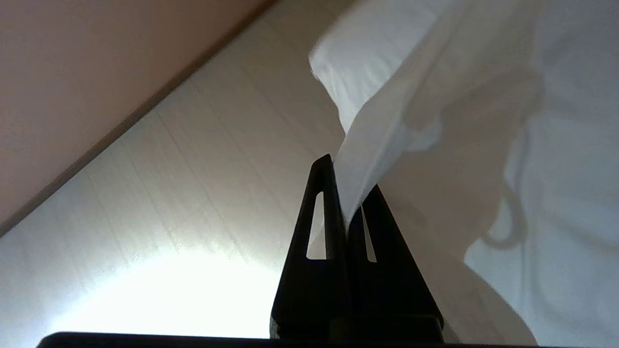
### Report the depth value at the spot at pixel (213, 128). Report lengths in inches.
46.5

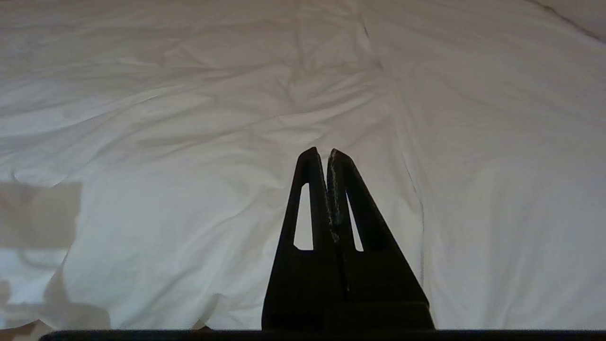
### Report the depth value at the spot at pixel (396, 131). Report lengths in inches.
16.6

